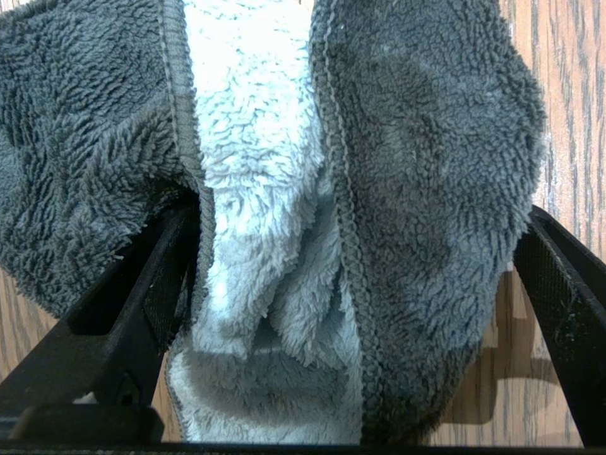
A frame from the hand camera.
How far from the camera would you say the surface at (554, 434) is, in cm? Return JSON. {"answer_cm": 14.2}
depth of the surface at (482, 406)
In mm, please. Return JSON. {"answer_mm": 143}
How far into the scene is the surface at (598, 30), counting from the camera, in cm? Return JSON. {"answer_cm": 12.8}
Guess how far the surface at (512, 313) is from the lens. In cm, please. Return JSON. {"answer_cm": 13.8}
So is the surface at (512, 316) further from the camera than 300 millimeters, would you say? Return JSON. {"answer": false}
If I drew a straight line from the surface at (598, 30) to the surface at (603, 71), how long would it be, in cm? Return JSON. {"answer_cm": 1.3}
